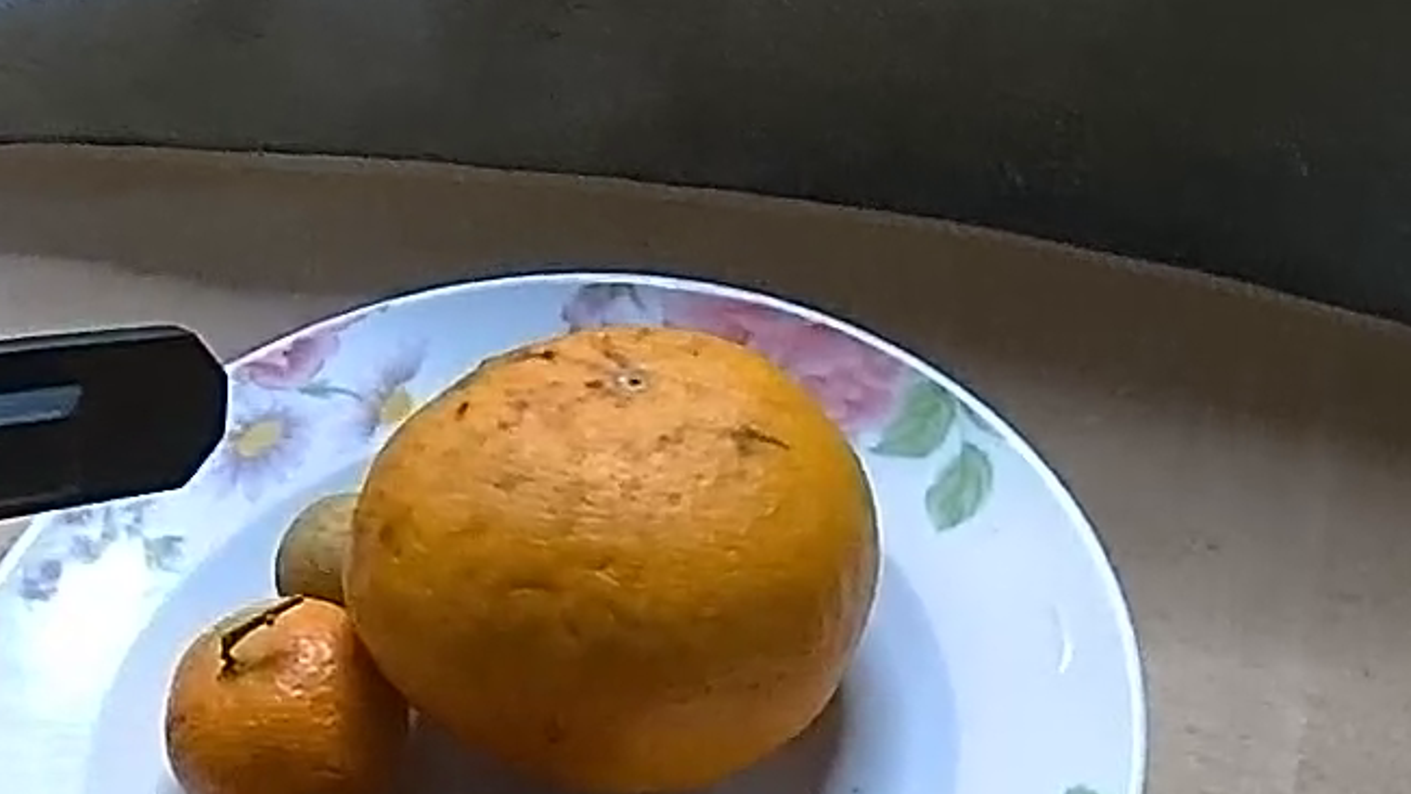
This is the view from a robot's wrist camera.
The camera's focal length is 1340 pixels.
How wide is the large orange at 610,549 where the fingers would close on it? 0.07 m
